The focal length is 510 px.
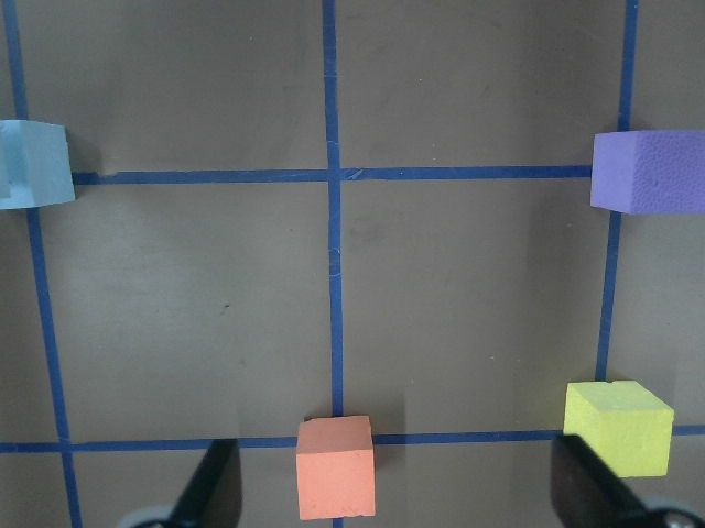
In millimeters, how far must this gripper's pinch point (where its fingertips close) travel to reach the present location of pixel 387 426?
316

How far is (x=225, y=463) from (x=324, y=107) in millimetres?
326

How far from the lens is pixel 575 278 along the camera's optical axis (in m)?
0.44

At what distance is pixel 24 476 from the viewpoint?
0.46 m

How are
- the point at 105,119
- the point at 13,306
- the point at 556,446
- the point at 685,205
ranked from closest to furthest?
the point at 556,446, the point at 685,205, the point at 105,119, the point at 13,306

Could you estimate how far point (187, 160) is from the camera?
0.41 meters

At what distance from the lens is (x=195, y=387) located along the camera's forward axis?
0.45 m

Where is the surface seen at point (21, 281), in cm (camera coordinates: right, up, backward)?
(-28.4, -1.7, -42.6)

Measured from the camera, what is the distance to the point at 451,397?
459mm

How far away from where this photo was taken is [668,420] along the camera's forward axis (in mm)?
401

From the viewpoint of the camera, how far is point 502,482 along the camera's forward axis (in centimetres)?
47.7

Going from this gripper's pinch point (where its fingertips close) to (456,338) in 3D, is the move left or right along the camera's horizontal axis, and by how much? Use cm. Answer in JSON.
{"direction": "right", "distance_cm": 7.5}

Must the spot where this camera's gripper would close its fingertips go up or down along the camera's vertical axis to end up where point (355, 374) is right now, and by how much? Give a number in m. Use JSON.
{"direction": "down", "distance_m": 0.041}

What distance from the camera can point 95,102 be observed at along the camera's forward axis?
0.40m

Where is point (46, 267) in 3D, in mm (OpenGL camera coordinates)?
(-261, -6, -424)

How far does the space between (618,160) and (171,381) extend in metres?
0.41

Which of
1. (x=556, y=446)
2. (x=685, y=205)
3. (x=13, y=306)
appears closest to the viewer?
(x=556, y=446)

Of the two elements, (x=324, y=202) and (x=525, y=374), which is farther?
(x=525, y=374)

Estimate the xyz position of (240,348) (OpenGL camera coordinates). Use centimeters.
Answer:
(-10.3, -7.6, -44.4)

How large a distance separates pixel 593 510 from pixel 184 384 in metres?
0.39

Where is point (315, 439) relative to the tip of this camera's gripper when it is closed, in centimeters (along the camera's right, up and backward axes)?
(-4.7, -8.8, -26.1)

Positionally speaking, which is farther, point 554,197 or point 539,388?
point 539,388

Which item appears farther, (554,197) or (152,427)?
(152,427)

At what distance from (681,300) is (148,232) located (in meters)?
0.46

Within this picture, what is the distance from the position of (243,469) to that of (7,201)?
0.29 metres

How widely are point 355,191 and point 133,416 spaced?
0.919 feet

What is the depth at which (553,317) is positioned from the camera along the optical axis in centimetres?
44.7
